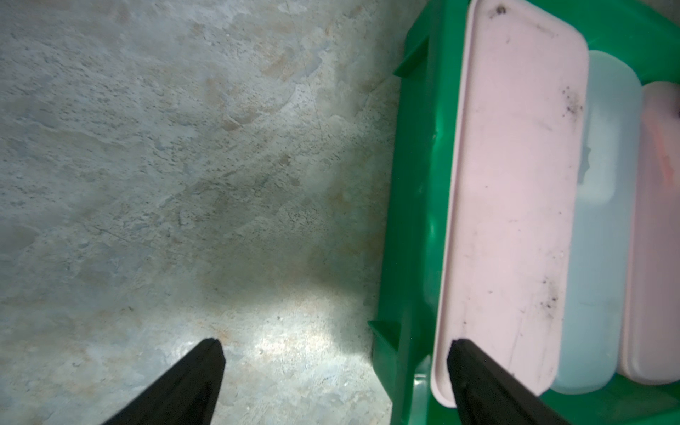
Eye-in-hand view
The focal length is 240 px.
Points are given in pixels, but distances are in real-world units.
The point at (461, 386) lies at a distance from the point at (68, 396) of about 18.0 centimeters.
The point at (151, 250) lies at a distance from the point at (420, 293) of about 13.5 centimeters.
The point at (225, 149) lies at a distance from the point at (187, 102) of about 2.9 centimeters.
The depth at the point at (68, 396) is 11.5 centimeters.
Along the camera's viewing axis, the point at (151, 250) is 12.4 centimeters out.
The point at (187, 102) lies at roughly 12.7 centimeters from the camera.
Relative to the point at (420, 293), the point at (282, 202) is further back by 4.0 centimeters.
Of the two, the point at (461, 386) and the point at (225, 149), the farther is the point at (225, 149).
